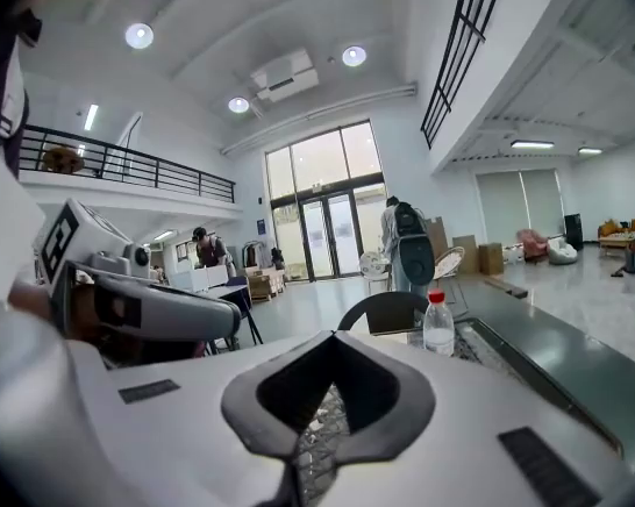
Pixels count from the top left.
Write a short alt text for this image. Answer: Gripper's view of a spacious white room with tall glass doors and a person wearing a backpack.
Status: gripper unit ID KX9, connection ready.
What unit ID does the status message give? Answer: KX9
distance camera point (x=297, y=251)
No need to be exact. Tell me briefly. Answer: Point (x=297, y=251) is at a depth of 5.0 meters.
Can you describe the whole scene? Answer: A gripper with dark jaws fills the foreground, with a table and a plastic bottle just beyond it. Behind that is a large white room with tall glass doors, a railed upper level and round ceiling lights. A person wearing a backpack stands near some chairs and cardboard boxes, and another person is further back on the left.
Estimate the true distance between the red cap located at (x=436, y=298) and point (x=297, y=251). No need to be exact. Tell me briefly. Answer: Point (x=297, y=251) lies at a distance from the red cap located at (x=436, y=298) of about 4.7 meters.
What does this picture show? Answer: It shows a wide-angle view past a gripper's dark jaws into a bright, high-ceilinged room with a few people and some furniture.
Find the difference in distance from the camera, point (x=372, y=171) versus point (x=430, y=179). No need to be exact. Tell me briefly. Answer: From the camera, point (x=372, y=171) is more distant than point (x=430, y=179) by 0.6 meters.
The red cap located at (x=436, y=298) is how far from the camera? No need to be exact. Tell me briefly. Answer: From the lens, the red cap located at (x=436, y=298) is about 0.3 meters away.
